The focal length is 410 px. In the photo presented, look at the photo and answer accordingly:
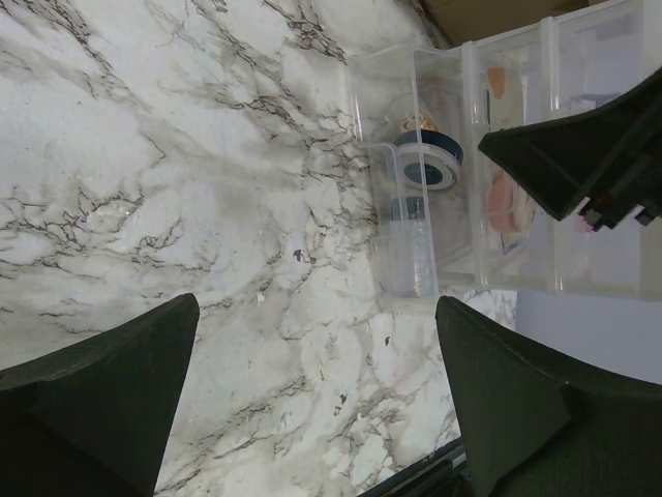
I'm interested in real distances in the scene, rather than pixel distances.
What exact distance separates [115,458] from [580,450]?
97 mm

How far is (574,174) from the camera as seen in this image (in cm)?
24.3

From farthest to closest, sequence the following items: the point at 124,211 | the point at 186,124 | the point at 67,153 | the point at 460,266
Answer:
1. the point at 460,266
2. the point at 186,124
3. the point at 124,211
4. the point at 67,153

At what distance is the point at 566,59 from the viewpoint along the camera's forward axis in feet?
1.055

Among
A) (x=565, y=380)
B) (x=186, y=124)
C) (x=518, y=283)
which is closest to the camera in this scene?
(x=565, y=380)

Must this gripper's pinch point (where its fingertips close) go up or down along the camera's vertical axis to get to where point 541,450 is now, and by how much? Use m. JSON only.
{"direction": "down", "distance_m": 0.018}

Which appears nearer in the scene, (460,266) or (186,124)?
(186,124)

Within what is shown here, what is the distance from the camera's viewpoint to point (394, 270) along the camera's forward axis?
369 millimetres

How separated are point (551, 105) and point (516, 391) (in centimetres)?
31.3

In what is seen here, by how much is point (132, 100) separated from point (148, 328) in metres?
0.147

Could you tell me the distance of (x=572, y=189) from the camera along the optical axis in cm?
24.6

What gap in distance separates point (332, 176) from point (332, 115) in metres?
0.049

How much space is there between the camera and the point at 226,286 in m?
0.253

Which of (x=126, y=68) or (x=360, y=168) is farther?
(x=360, y=168)

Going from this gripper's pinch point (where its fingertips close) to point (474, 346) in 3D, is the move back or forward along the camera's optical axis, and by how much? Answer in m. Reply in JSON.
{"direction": "back", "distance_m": 0.039}

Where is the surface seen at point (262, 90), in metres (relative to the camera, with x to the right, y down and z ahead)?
(-0.048, -0.109, 0.271)

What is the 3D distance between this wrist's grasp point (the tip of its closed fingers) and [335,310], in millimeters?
191

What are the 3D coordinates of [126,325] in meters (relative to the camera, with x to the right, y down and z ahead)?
(-0.057, 0.020, 0.111)

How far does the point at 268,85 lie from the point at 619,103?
20.9 cm

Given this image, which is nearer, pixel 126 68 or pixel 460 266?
pixel 126 68

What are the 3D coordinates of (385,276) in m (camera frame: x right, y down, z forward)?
(0.047, 0.022, 0.378)

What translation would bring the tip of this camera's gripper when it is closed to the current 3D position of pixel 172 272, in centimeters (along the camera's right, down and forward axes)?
(-8.3, -0.8, 7.5)

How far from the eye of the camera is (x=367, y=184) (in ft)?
1.211

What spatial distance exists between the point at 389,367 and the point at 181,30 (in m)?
0.330

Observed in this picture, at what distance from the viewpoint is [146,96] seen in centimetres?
21.1

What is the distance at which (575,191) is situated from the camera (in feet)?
0.803

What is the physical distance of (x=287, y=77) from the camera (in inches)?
11.36
